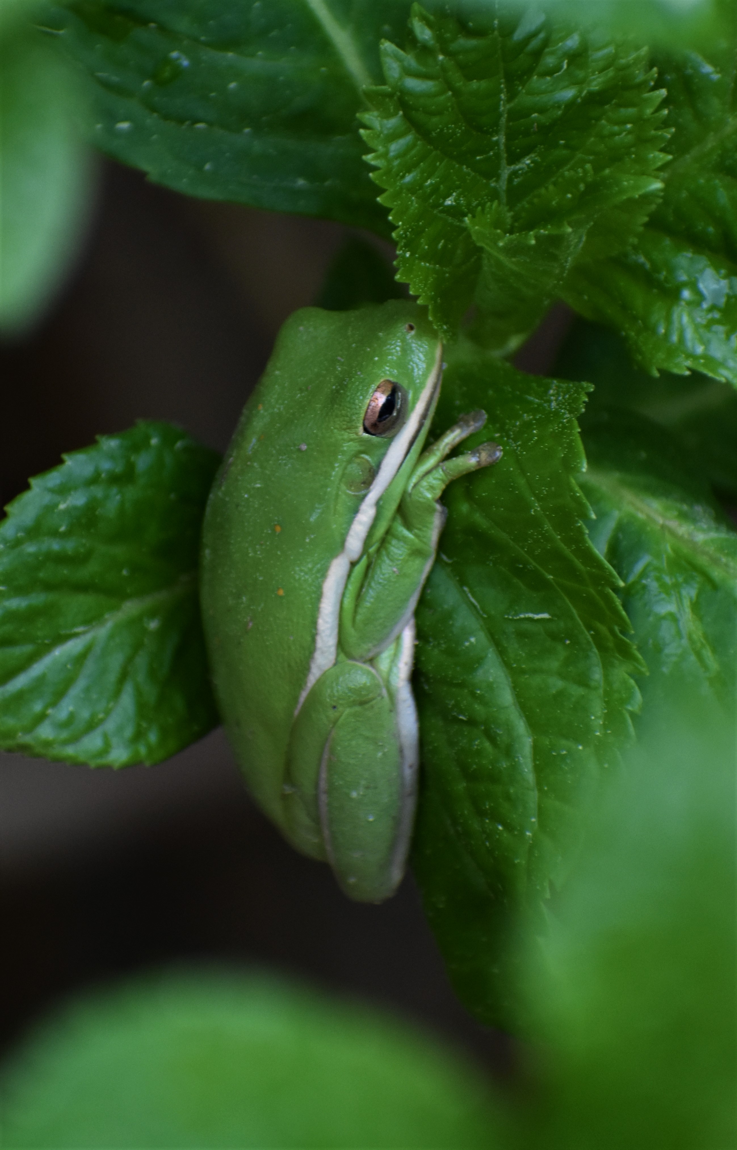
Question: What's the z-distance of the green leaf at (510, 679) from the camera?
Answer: 10.1 centimeters

